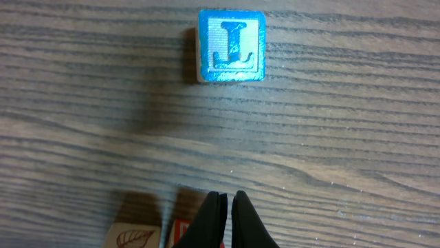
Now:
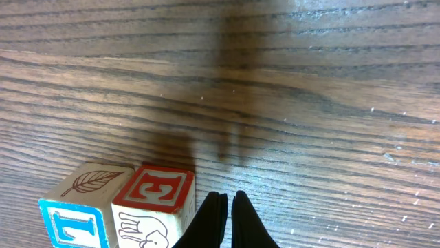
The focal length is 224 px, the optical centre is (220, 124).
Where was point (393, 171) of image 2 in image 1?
[343, 222]
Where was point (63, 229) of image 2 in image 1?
out of view
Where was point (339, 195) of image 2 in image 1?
[312, 241]
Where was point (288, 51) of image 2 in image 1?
[289, 145]
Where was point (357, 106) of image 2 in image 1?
[324, 180]
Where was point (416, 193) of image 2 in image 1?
[355, 237]
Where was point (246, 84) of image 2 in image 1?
[262, 163]
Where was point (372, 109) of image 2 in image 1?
[332, 182]
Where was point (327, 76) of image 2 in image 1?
[310, 161]
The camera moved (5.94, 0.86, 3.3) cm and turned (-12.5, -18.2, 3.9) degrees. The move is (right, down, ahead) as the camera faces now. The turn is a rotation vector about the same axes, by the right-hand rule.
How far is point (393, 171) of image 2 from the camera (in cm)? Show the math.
In image 1: (343, 222)
Lens distortion: small
With the camera's turn undone = (343, 222) rotated by (12.5, 18.2, -3.9) degrees = (451, 173)
Shift in x = 451 - 393 = 58 px
Pixels from centre = 451 - 220 = 231 px
Depth = (focal length * move right - pixels from centre * move ahead) / shift = (224 * 5.94 - 231 * 3.3) / 58 = (1330.56 - 762.3) / 58 = 568.26 / 58 = 9.8 cm
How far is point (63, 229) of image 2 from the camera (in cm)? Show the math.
In image 1: out of view, so can't triangulate
Estimated depth ≈ 10.0 cm
